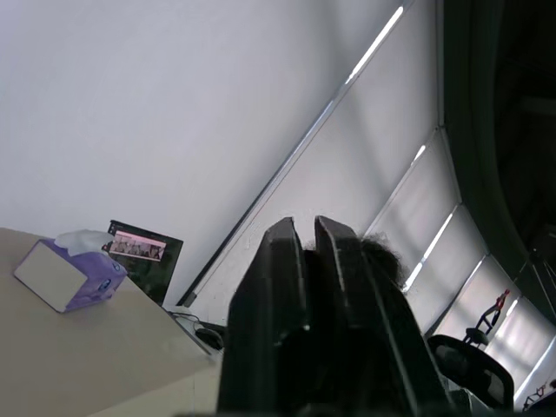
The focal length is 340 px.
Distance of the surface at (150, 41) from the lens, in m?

That's 0.834 m.

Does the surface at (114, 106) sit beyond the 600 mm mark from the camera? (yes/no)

Yes

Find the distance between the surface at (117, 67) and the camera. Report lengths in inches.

It's 31.7 in away.

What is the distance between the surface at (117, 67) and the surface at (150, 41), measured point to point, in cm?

About 10.5 cm.

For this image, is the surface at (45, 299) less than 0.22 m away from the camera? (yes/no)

No

